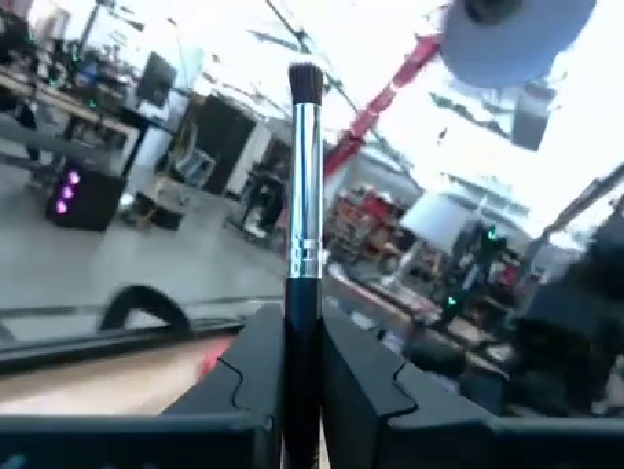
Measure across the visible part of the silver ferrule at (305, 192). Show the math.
Actual span ~ 4.0 cm
Endpoints: (303, 276), (308, 103)
Apparent span = sqrt((308 - 303)**2 + (276 - 103)**2) = 173 px
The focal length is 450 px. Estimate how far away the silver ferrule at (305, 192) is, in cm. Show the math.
Depth = focal length * actual span / apparent span = 450 * 4.0 / 173 = 10.4 cm
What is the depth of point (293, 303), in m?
0.094
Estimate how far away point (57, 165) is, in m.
3.686
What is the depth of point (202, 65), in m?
4.804
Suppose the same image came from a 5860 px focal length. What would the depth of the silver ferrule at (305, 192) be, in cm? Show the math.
Depth = focal length * actual span / apparent span = 5860 * 4.0 / 173 = 135.5 cm
